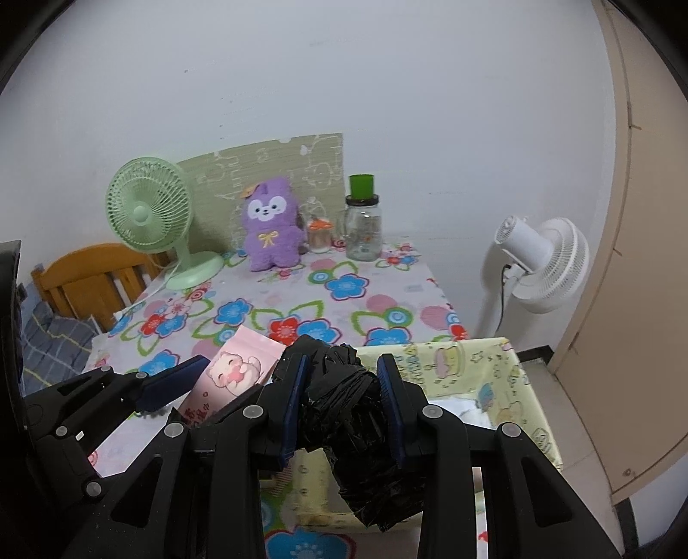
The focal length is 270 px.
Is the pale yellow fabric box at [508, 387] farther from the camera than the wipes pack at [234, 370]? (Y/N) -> Y
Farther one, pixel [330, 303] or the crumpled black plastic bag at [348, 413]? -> Pixel [330, 303]
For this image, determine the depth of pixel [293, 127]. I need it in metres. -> 0.537 metres
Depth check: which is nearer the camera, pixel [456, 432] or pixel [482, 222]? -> Pixel [456, 432]
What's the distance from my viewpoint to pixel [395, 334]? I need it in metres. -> 0.387 metres
